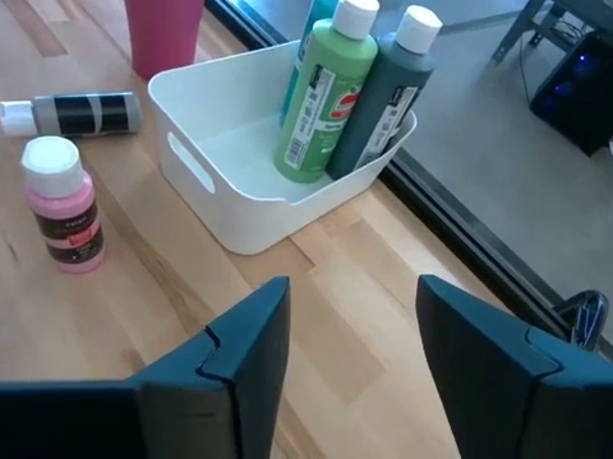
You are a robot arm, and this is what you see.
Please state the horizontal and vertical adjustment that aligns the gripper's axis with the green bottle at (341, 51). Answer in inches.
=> The in-plane displacement from the gripper axis to the green bottle at (341, 51) amounts to 0.1 inches right and 2.7 inches up.
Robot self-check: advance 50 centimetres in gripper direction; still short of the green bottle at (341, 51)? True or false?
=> false
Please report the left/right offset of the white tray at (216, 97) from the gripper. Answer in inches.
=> Roughly 4.1 inches left for the white tray at (216, 97).
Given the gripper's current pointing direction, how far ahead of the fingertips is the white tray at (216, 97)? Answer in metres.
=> About 0.278 metres along the axis.
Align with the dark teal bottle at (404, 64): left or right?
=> Should be right.
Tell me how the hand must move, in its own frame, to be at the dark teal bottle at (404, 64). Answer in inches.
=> The TCP reaches the dark teal bottle at (404, 64) after a tool-frame translation of 1.9 inches right, 2.4 inches up and 9.0 inches forward.
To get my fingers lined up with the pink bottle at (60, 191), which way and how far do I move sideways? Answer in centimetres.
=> Just about 15.2 centimetres left.
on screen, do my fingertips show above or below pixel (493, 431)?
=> The fingertips appear above pixel (493, 431) in the picture.
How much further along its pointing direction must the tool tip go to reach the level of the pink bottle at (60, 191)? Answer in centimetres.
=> Approx. 11.7 centimetres.
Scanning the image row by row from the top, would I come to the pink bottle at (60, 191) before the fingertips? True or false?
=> True.
